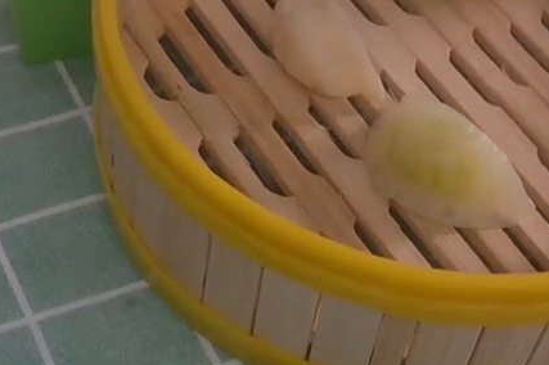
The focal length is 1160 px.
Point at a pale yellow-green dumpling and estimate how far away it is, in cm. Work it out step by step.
Position in the image: (440, 170)
Opposite edges: (375, 124), (524, 219)
Apparent size = sqrt((524 - 375)^2 + (219 - 124)^2) = 177 px
Real size ≈ 5.6 cm
Depth = focal length * real size / apparent size = 1160 * 5.6 / 177 = 36.7 cm
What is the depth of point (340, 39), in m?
0.391
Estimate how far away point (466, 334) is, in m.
0.320
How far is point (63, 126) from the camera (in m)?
0.420
